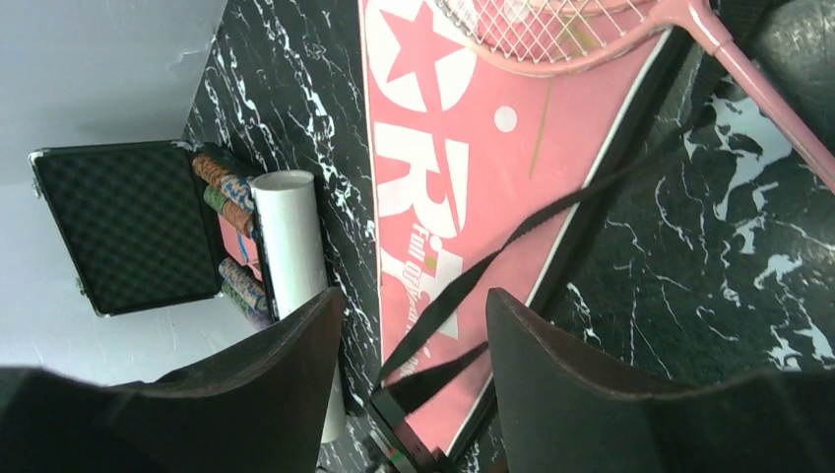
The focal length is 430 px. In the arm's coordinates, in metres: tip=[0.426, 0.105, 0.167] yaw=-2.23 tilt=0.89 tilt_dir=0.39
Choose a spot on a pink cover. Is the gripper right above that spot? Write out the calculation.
Pink cover: at (464, 178)
Going straight down, the gripper lands at: (611, 195)
Offset right in the image: about -0.098 m
Offset up in the image: about -0.011 m, ignoring height (the point only appears above the landing spot because of the viewpoint)
Image right, in the arm's axes = (cos(yaw), sin(yaw)) = (cos(-2.23), sin(-2.23)) = (-0.612, -0.790)
Image up, in the arm's axes = (-sin(yaw), cos(yaw)) = (0.790, -0.612)
Move = offset right * image right + offset up * image up = -0.098 * (-0.612, -0.790) + (-0.011) * (0.790, -0.612) = (0.051, 0.084) m
New position = tip + move = (0.426, 0.105) + (0.051, 0.084) = (0.477, 0.189) m
Distance to move = sqrt(0.051^2 + 0.084^2) = 0.098 m
Lined up (within 0.02 m)? 0.098 >= 0.02, so no
